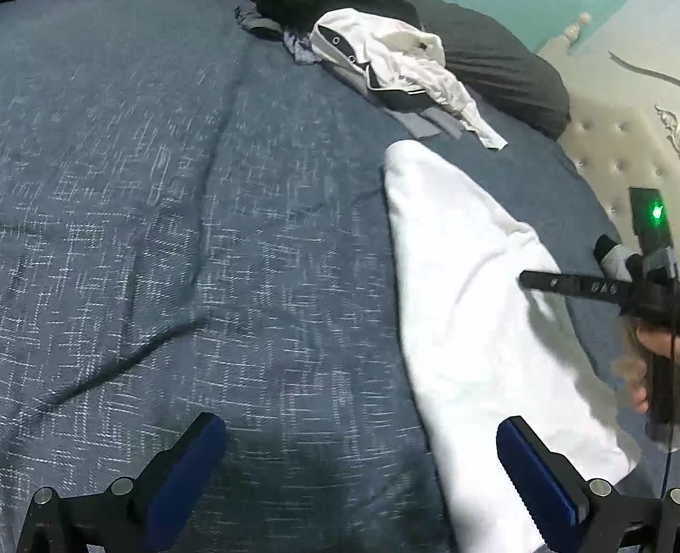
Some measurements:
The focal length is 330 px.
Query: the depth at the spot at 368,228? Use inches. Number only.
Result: 10.7
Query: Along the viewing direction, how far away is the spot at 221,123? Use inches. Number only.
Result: 10.7
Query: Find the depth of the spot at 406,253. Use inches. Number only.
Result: 10.1
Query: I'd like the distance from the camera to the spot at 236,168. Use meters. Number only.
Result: 0.250
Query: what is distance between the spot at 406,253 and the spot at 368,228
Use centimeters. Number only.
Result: 3.8
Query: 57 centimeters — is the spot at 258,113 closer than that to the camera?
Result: yes
